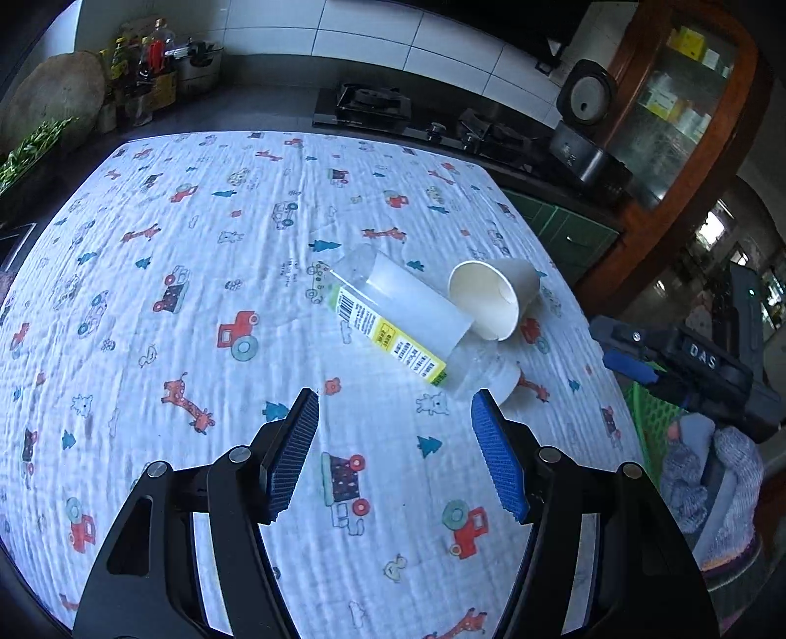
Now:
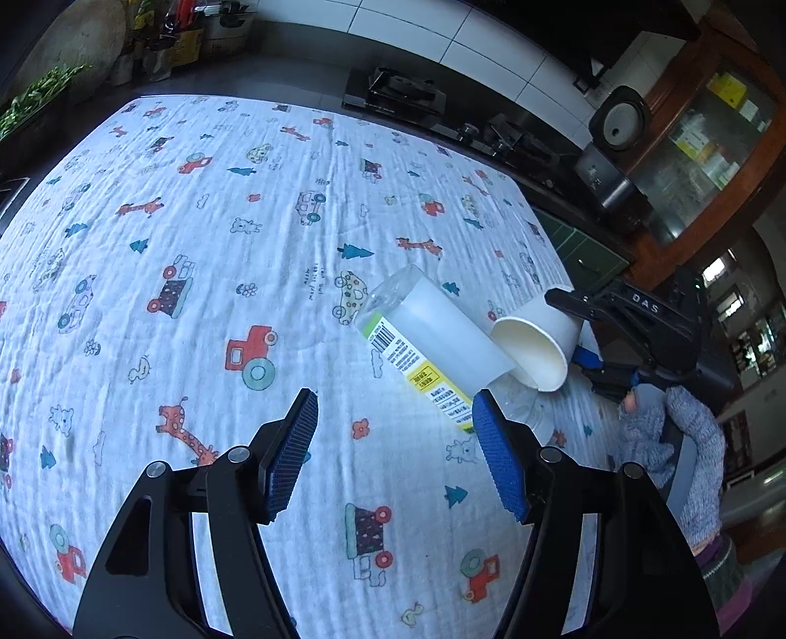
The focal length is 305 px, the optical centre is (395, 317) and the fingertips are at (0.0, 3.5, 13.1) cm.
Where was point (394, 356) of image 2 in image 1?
[358, 321]
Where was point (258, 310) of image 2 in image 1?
[242, 300]
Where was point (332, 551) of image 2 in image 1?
[311, 498]
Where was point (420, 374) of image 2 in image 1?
[380, 333]
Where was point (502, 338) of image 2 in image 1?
[459, 297]
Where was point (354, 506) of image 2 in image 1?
[329, 454]
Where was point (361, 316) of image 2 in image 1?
[330, 295]
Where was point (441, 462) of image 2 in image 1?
[411, 414]
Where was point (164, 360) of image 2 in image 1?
[168, 346]
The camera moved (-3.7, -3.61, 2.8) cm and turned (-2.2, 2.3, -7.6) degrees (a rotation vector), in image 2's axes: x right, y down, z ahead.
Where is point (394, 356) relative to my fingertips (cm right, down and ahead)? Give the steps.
Same point in image 1: (358, 321)
Lens distortion: small
Without the rotation = (358, 321) rotated by (2.2, -2.3, 7.6) degrees = (346, 304)
Parallax in y = 304 − 356 = -52 px
Pixels from centre = 304 − 317 = -13 px
Depth = (focal length × move down − pixels from centre × move ahead) ÷ parallax = (305 × (-3.61) − (-13) × 2.8) ÷ (-52) = (-1101.05 − (-36.4)) ÷ (-52) = -1064.65 ÷ (-52) = 20.5 cm
Right of the camera = (x − centre x) × depth ÷ focal length = (394 − 395) × 20.5 ÷ 305 = -0.1 cm
Down from the camera = (y − centre y) × depth ÷ focal length = (356 − 317) × 20.5 ÷ 305 = 2.6 cm
From the fingertips = (right, down, depth) − fingertips = (-0.1, 2.6, 20.5) − (0.0, 3.5, 13.1) = (-0.1, -0.9, 7.4) cm
Between the fingers? no
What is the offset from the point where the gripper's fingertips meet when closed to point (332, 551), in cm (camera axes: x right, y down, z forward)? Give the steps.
Same point in image 1: (311, 498)
Lens distortion: too large to triangulate
Depth by eye ≈ 13.3 cm
Right of the camera ≈ -3.6 cm
Down from the camera ≈ 13.4 cm
From the fingertips = (right, down, depth) − fingertips = (-3.6, 13.4, 13.3) − (0.0, 3.5, 13.1) = (-3.6, 9.9, 0.2) cm
Between the fingers? no
